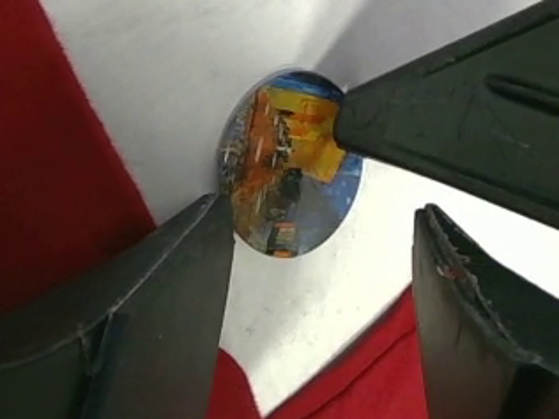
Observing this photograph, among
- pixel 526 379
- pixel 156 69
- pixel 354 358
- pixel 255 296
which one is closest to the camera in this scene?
pixel 526 379

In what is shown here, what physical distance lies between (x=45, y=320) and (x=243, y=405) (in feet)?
0.275

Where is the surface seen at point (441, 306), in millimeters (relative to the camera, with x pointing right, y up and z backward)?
(23, -14, -100)

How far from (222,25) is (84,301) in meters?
0.069

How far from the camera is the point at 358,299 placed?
0.658 feet

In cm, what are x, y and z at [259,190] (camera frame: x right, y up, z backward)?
(-0.4, 0.5, -15.5)

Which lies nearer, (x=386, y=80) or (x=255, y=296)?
(x=386, y=80)

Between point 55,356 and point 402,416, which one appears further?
point 402,416

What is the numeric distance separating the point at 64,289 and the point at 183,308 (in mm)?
21

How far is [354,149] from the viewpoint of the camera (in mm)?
149

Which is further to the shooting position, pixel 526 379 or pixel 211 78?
pixel 211 78

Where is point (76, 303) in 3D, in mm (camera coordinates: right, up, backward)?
(-25, -12, -92)

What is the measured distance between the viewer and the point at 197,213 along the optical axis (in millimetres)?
132

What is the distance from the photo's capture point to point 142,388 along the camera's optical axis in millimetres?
92

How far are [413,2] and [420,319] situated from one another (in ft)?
0.310

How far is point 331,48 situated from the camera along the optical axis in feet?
0.539

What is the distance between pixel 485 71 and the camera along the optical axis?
13.7cm

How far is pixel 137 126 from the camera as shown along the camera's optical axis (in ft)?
0.431

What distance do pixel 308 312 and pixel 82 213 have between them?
3.08 inches

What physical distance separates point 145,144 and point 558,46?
0.083 m

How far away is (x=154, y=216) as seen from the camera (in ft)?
0.460

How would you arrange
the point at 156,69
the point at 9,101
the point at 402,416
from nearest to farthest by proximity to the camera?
the point at 9,101 < the point at 156,69 < the point at 402,416

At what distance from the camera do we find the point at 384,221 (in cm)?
20.0
